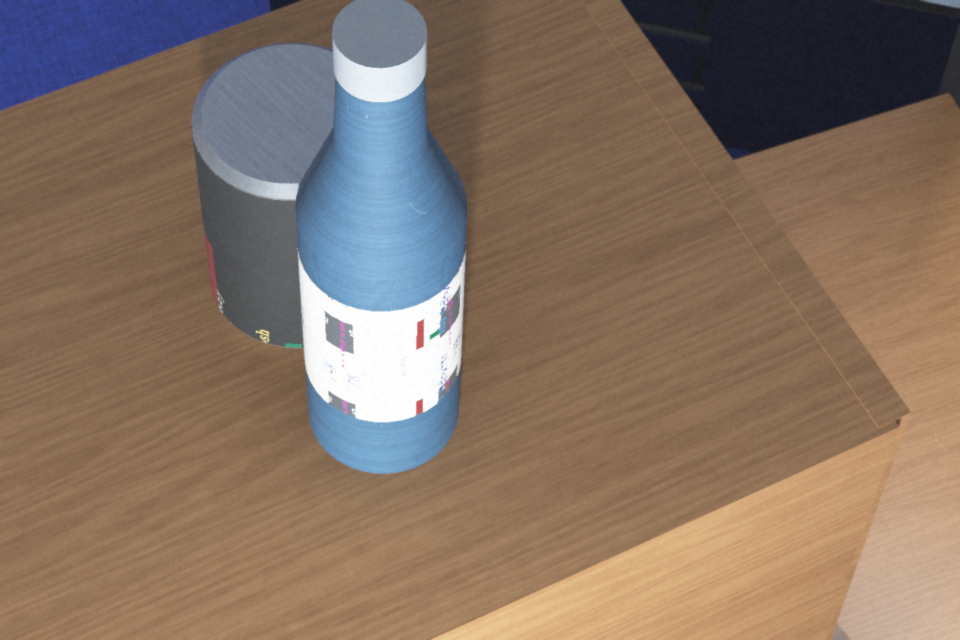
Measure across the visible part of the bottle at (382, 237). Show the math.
True size: about 5.8 cm
Opposite edges: (297, 237), (465, 237)
Apparent size = 465 - 297 = 168 px
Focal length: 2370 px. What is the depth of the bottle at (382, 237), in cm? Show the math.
Distance = focal length * true size / apparent size = 2370 * 5.8 / 168 = 81.8 cm
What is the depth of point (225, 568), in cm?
90.1
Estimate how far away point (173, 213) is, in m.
0.991
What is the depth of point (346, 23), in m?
0.750
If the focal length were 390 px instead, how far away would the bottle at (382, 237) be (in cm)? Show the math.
Distance = focal length * true size / apparent size = 390 * 5.8 / 168 = 13.5 cm
